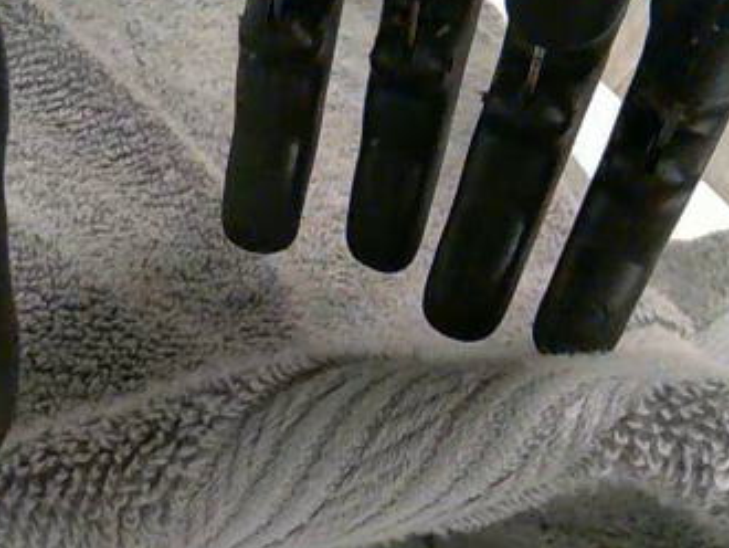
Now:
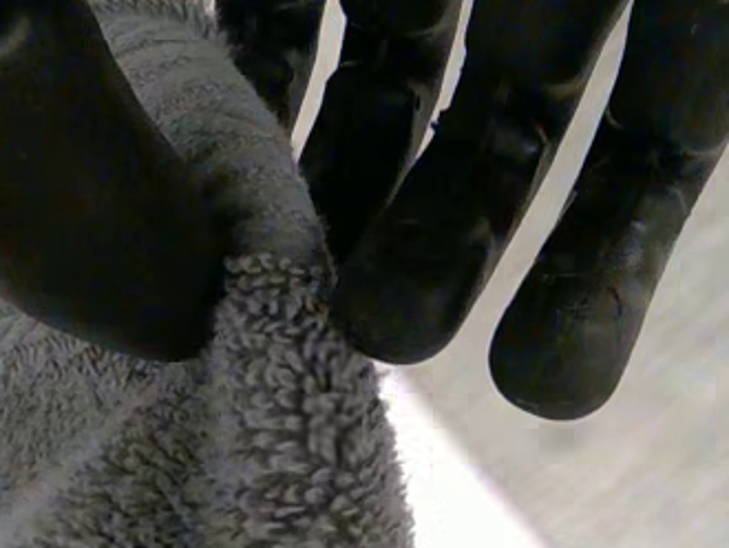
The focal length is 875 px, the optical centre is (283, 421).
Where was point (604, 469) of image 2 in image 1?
out of view
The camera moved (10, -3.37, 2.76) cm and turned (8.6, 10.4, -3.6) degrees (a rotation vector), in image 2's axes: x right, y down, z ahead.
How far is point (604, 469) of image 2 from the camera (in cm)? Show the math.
In image 1: out of view, so can't triangulate
Depth ≈ 61.2 cm
